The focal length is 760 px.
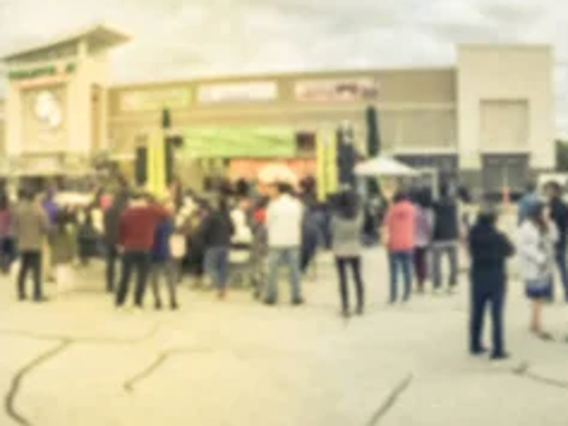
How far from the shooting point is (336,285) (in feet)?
46.1

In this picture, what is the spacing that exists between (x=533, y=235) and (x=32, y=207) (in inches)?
295

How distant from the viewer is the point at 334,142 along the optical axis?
59.3 feet

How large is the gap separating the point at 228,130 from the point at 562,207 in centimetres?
852

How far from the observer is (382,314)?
10.8m

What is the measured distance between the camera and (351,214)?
10.5 meters

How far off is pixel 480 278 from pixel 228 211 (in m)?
6.47

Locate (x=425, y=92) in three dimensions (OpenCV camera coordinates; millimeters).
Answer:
(10407, -8958, 56729)

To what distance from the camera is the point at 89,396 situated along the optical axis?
6402 millimetres

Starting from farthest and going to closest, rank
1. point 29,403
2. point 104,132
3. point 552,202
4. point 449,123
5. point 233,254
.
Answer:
1. point 104,132
2. point 449,123
3. point 233,254
4. point 552,202
5. point 29,403

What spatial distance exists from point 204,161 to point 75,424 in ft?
45.2

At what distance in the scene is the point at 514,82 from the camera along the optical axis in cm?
5453

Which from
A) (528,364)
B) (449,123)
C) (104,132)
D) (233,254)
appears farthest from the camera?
(104,132)

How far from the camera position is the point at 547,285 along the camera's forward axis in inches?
362

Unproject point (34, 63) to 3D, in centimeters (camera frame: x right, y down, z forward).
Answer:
(-2266, -1359, 6788)

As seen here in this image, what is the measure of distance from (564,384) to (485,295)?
1277 mm

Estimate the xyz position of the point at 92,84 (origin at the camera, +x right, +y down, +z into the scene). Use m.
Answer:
(-16.71, -11.15, 65.25)

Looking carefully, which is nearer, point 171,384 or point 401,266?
point 171,384

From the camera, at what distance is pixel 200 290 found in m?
13.5

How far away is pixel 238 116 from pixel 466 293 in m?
49.2

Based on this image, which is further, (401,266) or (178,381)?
(401,266)

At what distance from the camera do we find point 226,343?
8.76 meters

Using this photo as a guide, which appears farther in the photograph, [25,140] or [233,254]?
[25,140]
